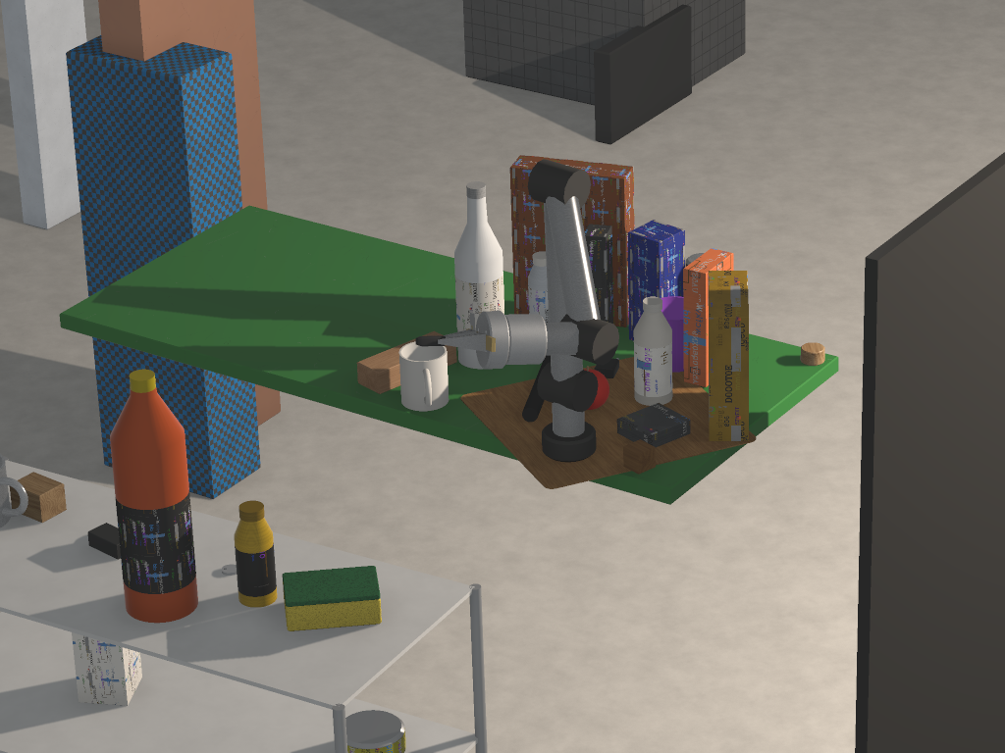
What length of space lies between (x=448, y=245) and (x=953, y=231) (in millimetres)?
2912

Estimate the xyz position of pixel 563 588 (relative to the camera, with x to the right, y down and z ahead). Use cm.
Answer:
(11.3, 39.1, 623.0)

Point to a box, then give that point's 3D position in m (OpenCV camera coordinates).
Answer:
[728, 356], at (0.338, -0.030, 5.055)

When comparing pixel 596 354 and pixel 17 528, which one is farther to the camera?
pixel 596 354

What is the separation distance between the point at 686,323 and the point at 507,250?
7.694ft

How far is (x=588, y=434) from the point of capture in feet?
16.659

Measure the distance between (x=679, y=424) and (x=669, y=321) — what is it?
22.3cm

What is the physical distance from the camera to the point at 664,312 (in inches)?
211.05

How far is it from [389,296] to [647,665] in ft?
2.830

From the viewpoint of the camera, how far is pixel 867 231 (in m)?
7.605

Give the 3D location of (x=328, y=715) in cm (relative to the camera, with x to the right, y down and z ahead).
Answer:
(-21.9, 42.7, 426.3)

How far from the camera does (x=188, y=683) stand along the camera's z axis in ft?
14.237

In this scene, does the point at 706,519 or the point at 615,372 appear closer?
the point at 615,372

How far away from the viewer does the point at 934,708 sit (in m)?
5.145

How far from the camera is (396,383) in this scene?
531.6cm

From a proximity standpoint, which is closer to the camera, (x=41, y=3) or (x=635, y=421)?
(x=635, y=421)

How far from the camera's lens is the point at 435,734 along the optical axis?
4215 mm

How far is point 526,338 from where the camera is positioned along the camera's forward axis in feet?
15.676

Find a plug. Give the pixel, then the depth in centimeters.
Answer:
(608, 368), 531.3 centimeters
